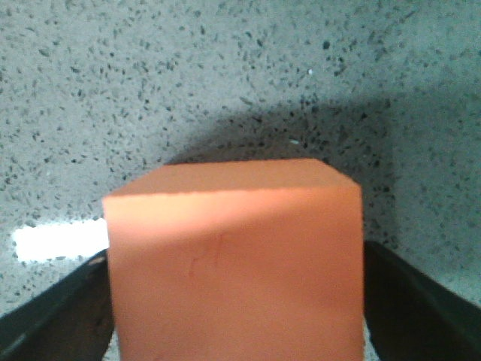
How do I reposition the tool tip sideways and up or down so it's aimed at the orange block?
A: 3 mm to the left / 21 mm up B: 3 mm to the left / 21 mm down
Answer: A: 3 mm to the left / 21 mm up
